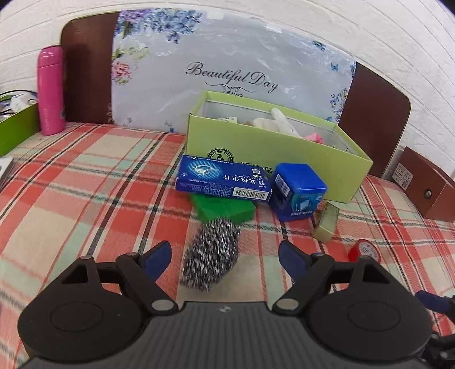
If the light green box near <341, 164> were pushed to the left in the image, would it end up nearer the photo's centre?
yes
With x increasing rightward, is the step dx from the light green box near <341, 164> to the image centre positive?
no
